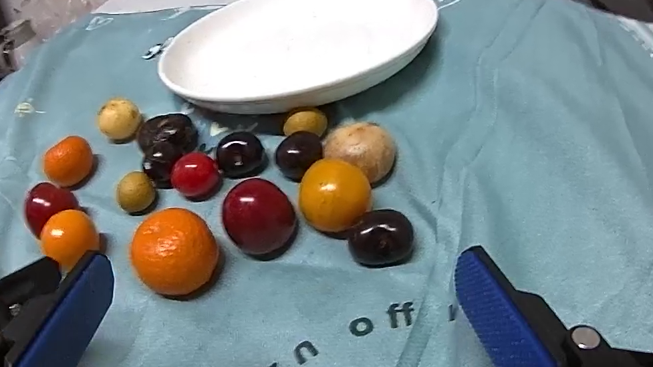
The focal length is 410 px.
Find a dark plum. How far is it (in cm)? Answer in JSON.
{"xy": [301, 149], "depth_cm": 24.4}
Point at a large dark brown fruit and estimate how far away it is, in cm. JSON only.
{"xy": [383, 236], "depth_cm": 17.8}
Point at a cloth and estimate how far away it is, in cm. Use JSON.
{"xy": [561, 137], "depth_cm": 18.9}
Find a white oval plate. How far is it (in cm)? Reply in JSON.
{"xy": [309, 43], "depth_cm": 39.3}
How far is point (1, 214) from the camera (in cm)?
27.9
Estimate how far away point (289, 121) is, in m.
0.276
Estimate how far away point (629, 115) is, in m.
0.199
